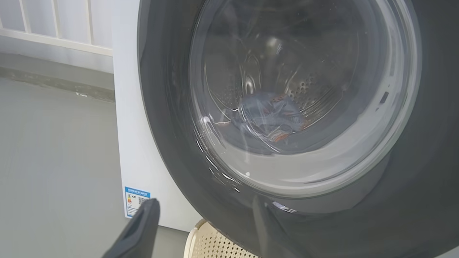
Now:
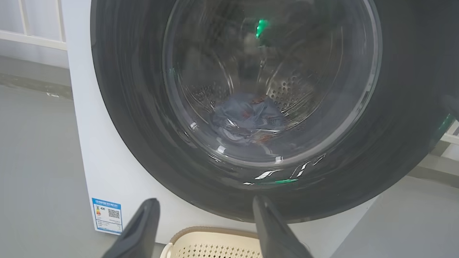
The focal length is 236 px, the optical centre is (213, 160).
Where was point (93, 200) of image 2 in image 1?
[126, 188]
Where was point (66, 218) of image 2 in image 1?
[98, 206]
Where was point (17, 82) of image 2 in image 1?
[49, 82]
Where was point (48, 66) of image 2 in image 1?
[76, 67]
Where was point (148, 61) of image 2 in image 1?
[181, 65]
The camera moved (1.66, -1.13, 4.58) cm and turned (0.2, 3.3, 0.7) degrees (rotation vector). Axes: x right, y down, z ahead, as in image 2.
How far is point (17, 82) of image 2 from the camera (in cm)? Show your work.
Same point in image 1: (49, 82)
Lens distortion: too large to triangulate
Depth by eye ≈ 97.8 cm
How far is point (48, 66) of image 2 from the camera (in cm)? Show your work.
Same point in image 1: (76, 67)
Lens distortion: too large to triangulate
Depth by eye ≈ 109.6 cm
